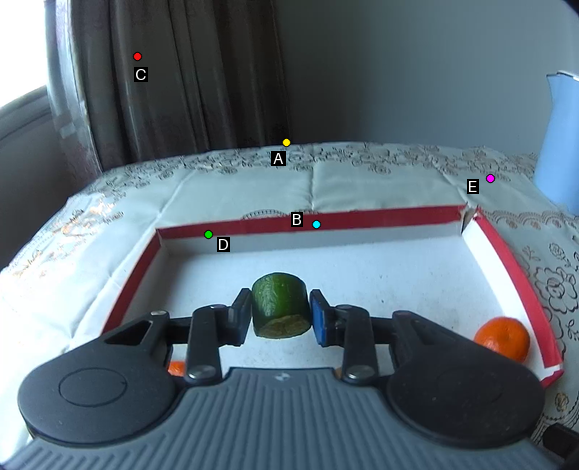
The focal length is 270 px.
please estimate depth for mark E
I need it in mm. 349
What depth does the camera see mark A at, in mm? 1254
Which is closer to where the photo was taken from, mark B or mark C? mark B
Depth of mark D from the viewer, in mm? 252
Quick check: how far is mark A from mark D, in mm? 1091
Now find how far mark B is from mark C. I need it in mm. 645
